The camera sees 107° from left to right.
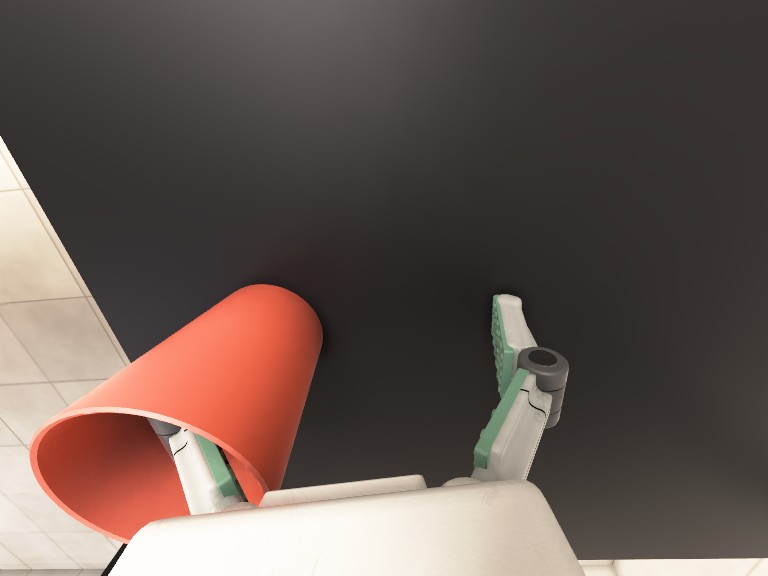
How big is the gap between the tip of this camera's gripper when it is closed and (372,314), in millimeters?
10

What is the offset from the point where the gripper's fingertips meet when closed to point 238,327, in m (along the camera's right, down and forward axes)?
(-0.047, -0.007, -0.045)

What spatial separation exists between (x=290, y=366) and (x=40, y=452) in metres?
0.070

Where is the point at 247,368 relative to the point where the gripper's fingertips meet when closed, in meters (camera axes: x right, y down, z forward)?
(-0.036, 0.005, -0.060)

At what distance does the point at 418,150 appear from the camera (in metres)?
0.126

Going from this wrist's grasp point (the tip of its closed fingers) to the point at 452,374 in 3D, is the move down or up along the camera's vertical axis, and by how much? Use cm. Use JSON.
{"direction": "down", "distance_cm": 3.1}

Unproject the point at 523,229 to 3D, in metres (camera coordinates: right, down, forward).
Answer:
(0.068, -0.029, 0.139)

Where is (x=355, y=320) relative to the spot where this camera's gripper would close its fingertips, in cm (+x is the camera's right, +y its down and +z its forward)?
(-0.6, -0.4, 0.6)

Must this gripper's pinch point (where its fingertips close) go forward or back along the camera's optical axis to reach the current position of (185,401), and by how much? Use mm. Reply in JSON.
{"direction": "back", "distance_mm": 80}

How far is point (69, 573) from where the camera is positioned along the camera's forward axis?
4.943 ft

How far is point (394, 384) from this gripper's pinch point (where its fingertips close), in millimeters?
49

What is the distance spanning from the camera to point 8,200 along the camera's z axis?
719 millimetres

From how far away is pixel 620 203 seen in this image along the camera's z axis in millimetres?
132

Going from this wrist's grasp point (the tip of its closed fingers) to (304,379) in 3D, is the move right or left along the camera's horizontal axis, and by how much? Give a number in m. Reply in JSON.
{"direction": "left", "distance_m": 0.024}

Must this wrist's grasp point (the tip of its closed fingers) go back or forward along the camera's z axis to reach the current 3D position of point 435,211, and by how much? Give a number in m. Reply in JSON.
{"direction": "back", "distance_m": 0.020}

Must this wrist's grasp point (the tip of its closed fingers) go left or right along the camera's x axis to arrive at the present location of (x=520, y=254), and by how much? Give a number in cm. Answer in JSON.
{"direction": "right", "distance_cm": 8.0}

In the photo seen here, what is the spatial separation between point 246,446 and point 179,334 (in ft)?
0.177

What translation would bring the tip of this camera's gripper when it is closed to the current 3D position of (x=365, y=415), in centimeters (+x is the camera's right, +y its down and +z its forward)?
(-0.2, 6.4, 3.7)

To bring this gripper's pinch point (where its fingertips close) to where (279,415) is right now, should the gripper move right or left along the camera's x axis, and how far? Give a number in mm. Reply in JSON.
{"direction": "left", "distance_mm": 25}

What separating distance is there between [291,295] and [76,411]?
3.49 inches
